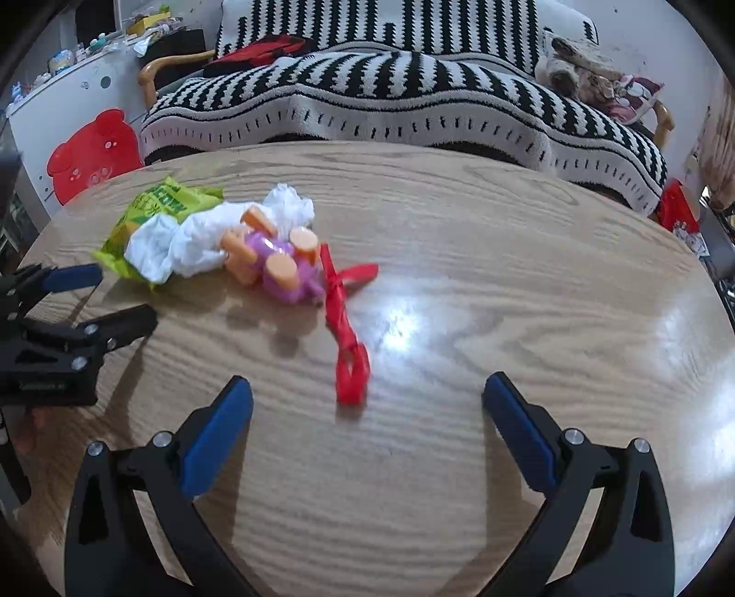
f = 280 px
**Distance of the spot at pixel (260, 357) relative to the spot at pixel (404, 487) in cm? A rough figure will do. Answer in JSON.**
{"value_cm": 9}

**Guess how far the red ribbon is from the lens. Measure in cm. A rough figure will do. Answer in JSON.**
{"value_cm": 13}

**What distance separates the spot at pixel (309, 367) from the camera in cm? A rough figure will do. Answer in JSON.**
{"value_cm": 12}

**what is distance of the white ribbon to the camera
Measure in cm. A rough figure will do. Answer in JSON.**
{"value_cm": null}

